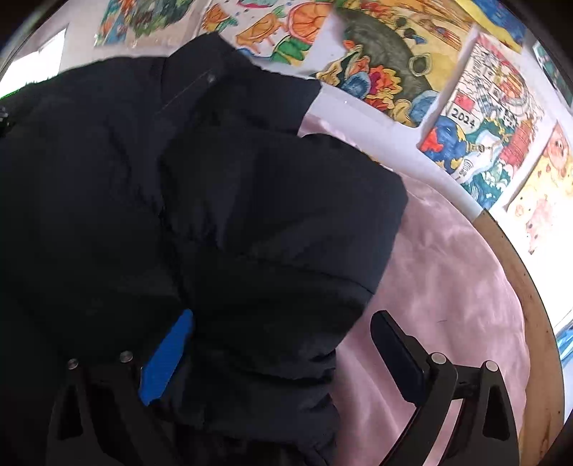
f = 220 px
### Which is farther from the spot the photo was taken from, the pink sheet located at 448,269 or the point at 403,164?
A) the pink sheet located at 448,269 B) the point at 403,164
B

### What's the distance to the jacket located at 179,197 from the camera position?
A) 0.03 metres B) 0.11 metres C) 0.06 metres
B

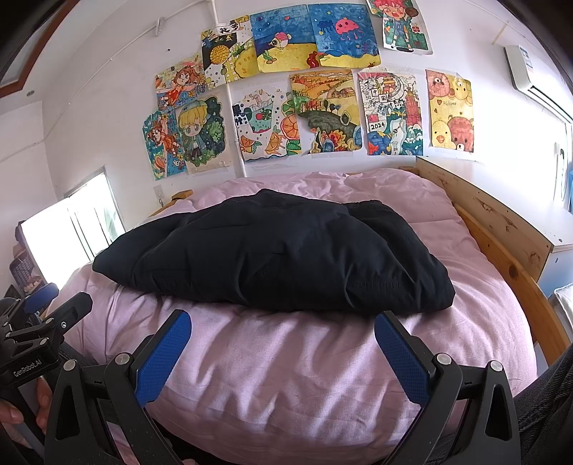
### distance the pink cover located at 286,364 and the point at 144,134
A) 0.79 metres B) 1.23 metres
B

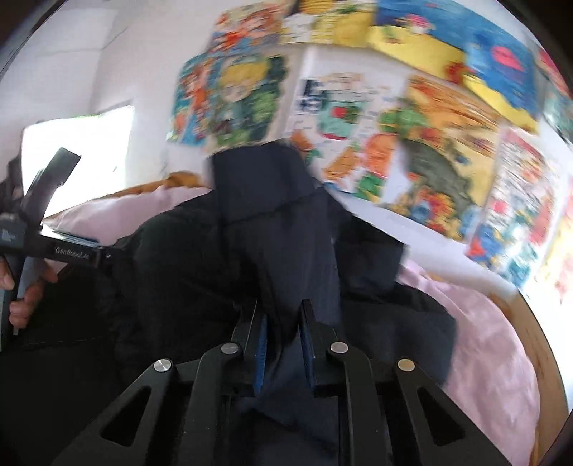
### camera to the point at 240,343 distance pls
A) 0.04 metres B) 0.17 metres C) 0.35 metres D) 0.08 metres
D

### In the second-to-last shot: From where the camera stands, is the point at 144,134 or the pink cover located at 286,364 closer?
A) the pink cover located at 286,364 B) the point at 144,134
A

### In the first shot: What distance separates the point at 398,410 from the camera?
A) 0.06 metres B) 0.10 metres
B

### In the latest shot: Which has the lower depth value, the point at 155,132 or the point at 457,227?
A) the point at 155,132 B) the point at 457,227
B

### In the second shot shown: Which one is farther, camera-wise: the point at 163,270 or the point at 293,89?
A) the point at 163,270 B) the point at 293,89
B

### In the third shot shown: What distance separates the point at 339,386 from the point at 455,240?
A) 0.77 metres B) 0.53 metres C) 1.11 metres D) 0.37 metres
B

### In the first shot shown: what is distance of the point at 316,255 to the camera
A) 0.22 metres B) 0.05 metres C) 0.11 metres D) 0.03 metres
C

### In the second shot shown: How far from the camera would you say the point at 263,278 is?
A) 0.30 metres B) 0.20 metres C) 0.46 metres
B

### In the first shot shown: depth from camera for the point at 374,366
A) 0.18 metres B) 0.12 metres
B

